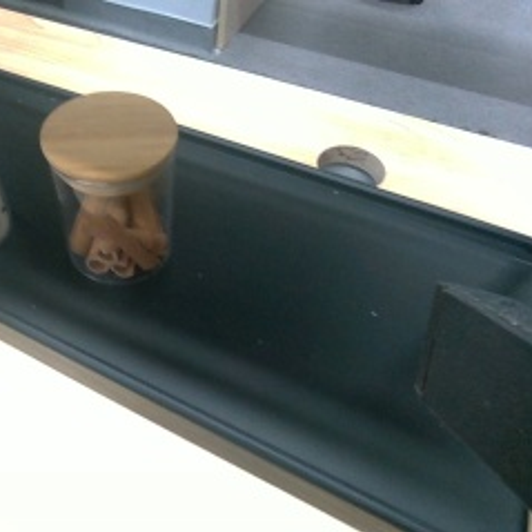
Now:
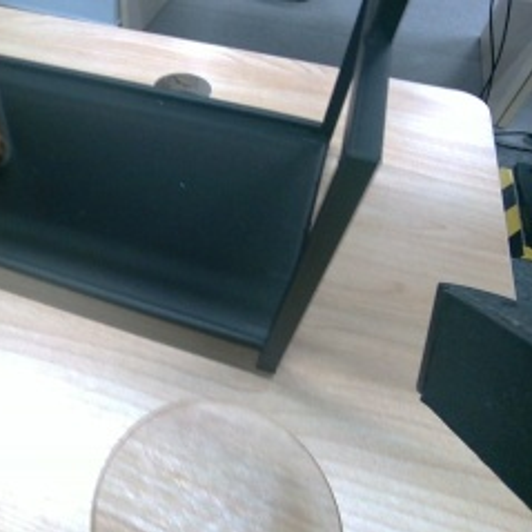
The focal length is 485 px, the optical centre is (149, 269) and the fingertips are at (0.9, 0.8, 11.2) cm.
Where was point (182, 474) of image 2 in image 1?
out of view
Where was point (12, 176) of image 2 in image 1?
[173, 281]
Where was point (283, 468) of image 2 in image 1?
out of view
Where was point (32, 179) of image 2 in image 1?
[196, 288]
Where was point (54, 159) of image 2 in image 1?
[218, 260]
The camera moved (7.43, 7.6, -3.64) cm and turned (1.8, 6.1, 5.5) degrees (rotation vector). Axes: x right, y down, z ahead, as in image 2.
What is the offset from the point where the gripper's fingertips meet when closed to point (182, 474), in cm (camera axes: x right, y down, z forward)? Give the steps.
Match in image 1: out of view, so can't triangulate
Depth by eye ≈ 13.6 cm
Right of the camera = (x - centre x) * depth / focal length = (182 - 149) * 13.6 / 485 = 0.9 cm
Down from the camera = (y - centre y) * depth / focal length = (474 - 269) * 13.6 / 485 = 5.7 cm
Offset = (right, down, depth) - fingertips = (0.9, 5.7, 13.6) - (0.9, 0.8, 11.2) = (0.0, 4.9, 2.4) cm
Between the fingers? no
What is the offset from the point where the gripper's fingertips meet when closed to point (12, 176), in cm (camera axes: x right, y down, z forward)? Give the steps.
Match in image 1: (173, 281)
Lens distortion: small
Corrected for the turn = (173, 281) rotated by (-1.8, -6.1, -5.5) degrees = (123, 296)
Disparity in y = 296 - 176 = 120 px
Pixels from centre = 296 - 269 = 27 px
Depth = (focal length * move down - pixels from centre * move ahead) / disparity = (485 * 7.6 - 27 * (-3.64)) / 120 = (3686 - (-98.28)) / 120 = 3784.28 / 120 = 31.5 cm
Right of the camera = (x - centre x) * depth / focal length = (12 - 149) * 31.5 / 485 = -8.9 cm
Down from the camera = (y - centre y) * depth / focal length = (176 - 269) * 31.5 / 485 = -6.0 cm
Offset = (right, down, depth) - fingertips = (-8.9, -6.0, 31.5) - (0.9, 0.8, 11.2) = (-9.8, -6.8, 20.3) cm
Between the fingers? no
